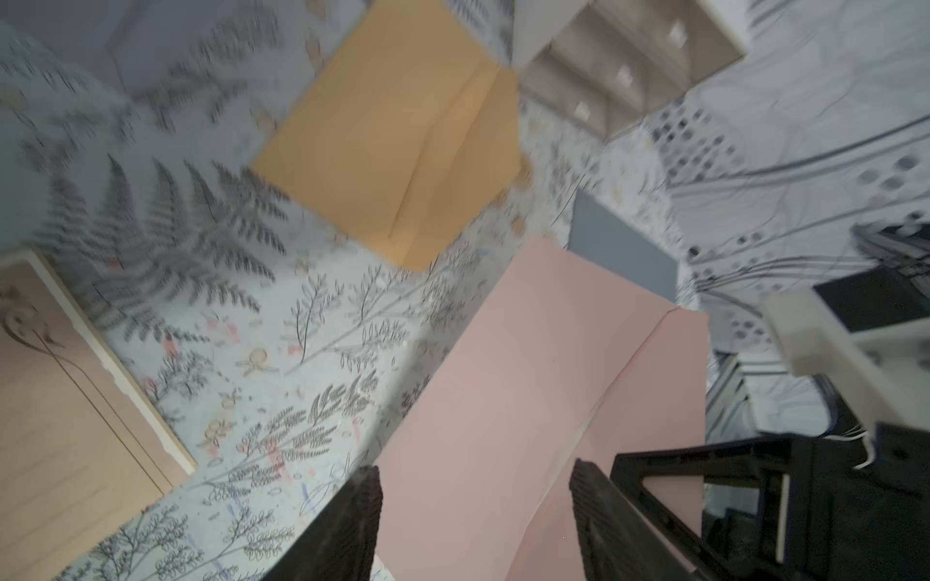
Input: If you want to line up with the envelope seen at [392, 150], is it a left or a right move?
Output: left
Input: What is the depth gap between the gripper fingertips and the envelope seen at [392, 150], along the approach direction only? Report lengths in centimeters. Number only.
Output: 21.2
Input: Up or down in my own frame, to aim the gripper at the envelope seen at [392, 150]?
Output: up
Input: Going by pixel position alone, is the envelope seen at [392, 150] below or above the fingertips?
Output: above
